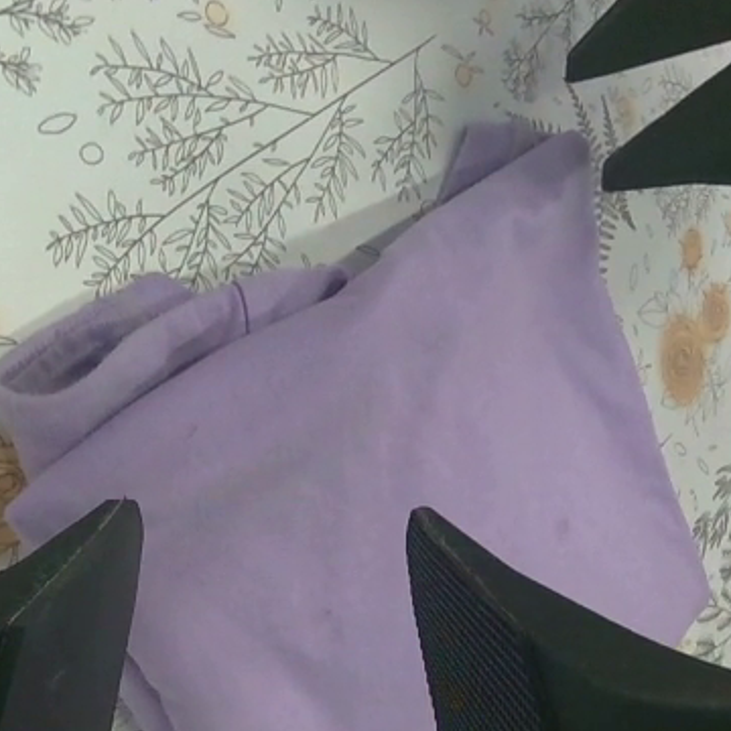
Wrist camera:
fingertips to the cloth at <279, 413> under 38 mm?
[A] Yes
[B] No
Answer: [B] No
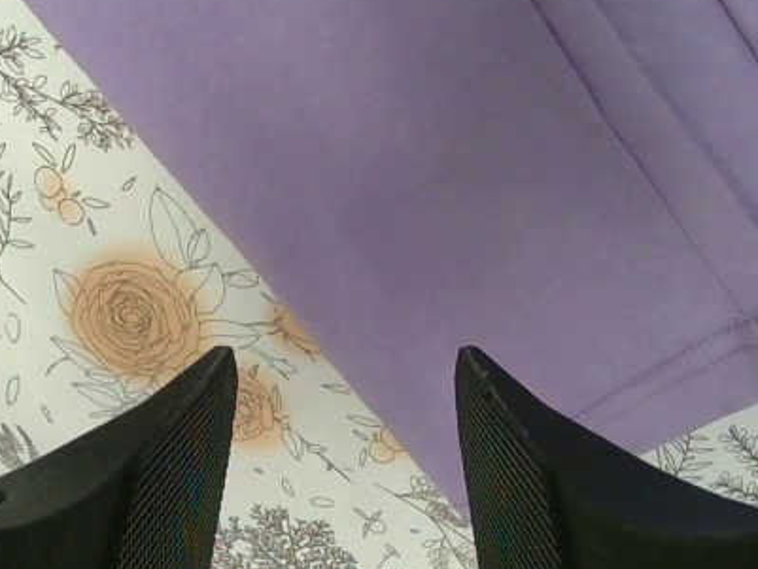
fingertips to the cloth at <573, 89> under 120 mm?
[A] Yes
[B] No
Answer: [A] Yes
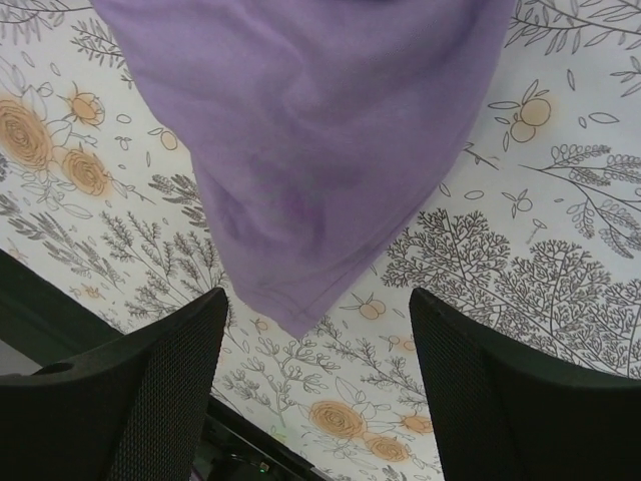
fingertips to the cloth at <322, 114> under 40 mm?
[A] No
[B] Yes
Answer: [A] No
